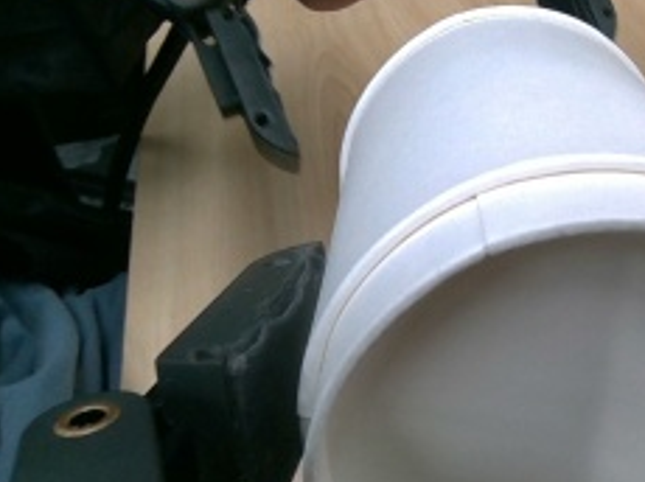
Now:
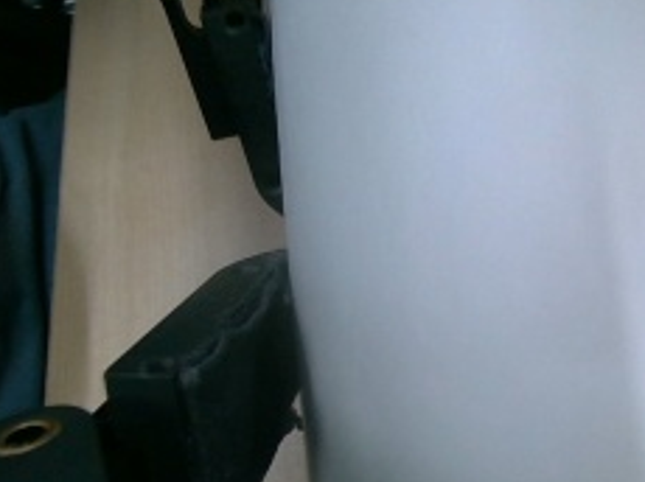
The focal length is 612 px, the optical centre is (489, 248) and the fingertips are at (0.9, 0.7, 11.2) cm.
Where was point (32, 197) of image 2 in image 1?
[101, 355]
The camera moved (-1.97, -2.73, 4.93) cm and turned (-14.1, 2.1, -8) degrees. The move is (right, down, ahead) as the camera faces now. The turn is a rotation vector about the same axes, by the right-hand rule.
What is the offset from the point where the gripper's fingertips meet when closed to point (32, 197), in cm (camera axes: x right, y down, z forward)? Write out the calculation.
Match in image 1: (101, 355)
Lens distortion: small
Without the rotation = (101, 355) rotated by (14.1, -2.1, 8) degrees = (69, 147)
Disparity in y = 147 - 197 = -50 px
Pixels from centre = 147 - 248 = -101 px
Depth = (focal length * move down - pixels from centre * move ahead) / disparity = (612 * (-2.73) - (-101) * 4.93) / (-50) = (-1670.76 - (-497.93)) / (-50) = -1172.83 / (-50) = 23.5 cm
Right of the camera ≈ -17.8 cm
Down from the camera ≈ -2.0 cm
From the fingertips = (right, down, depth) - fingertips = (-17.8, -2.0, 23.5) - (0.9, 0.7, 11.2) = (-18.7, -2.7, 12.3) cm
Between the fingers? no
